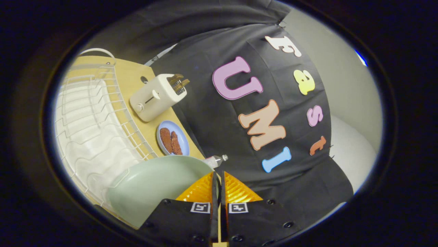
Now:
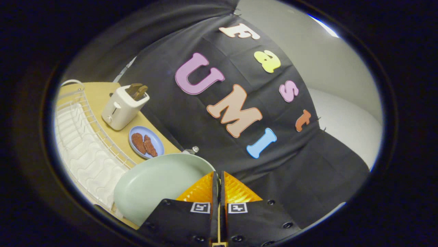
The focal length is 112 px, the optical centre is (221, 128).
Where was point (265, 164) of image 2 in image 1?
[272, 179]
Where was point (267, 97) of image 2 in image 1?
[295, 117]
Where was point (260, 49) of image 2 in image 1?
[299, 68]
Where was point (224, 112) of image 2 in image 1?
[253, 124]
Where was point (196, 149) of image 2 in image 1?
[225, 157]
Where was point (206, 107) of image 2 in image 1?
[238, 115]
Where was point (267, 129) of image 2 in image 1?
[285, 148]
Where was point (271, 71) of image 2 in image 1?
[305, 93]
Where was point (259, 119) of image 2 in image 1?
[282, 137]
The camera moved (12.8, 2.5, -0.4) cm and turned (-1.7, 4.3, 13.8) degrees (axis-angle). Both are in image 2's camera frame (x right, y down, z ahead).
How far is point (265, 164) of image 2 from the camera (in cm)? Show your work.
Same point in image 1: (272, 179)
Lens distortion: too large to triangulate
Estimated depth: about 94.3 cm
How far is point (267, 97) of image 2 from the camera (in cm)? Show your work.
Same point in image 1: (295, 117)
Lens distortion: too large to triangulate
Estimated depth: about 78.1 cm
